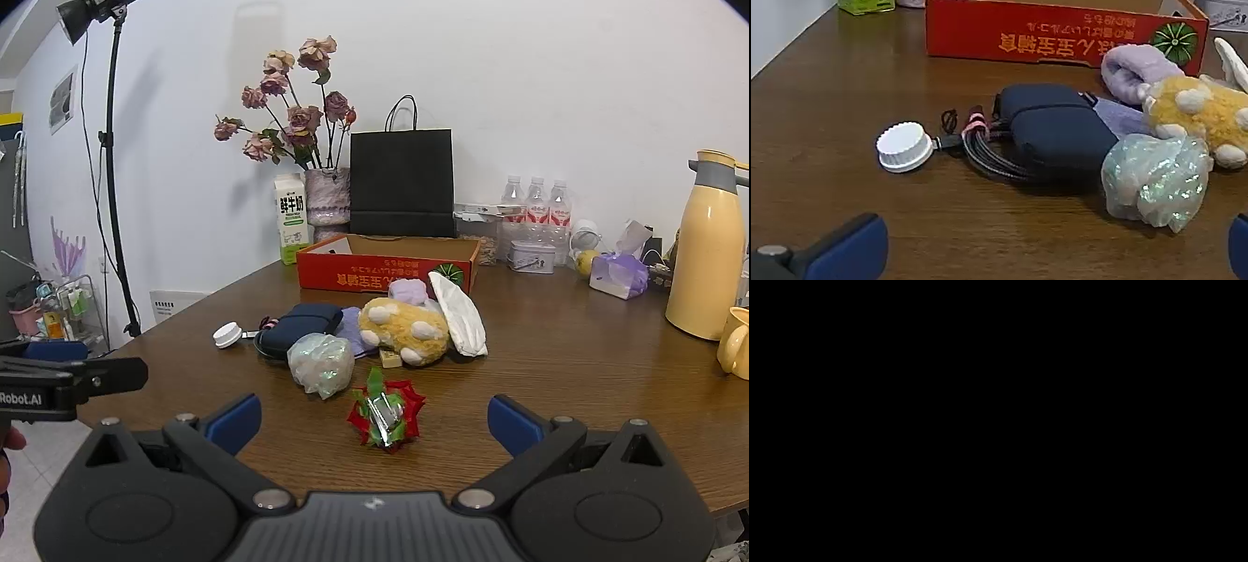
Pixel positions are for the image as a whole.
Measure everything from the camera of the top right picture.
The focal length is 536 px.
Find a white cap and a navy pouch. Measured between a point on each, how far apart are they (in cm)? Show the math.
White cap: pixel (902, 147), depth ≈ 36.4 cm
Navy pouch: pixel (1055, 128), depth ≈ 37.0 cm
Difference in the image plane ≈ 10.8 cm
Depth difference = 37.0 - 36.4 = 0.6 cm
Straight-line distance = √(difference in the image plane² + depth difference²) = √(10.8² + 0.6²) = 10.8 cm
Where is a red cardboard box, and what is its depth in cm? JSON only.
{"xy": [1062, 31], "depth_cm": 59.6}
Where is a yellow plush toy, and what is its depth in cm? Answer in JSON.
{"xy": [1209, 117], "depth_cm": 39.7}
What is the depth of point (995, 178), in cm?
37.7
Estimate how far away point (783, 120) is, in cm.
42.6
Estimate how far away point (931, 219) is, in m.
0.324
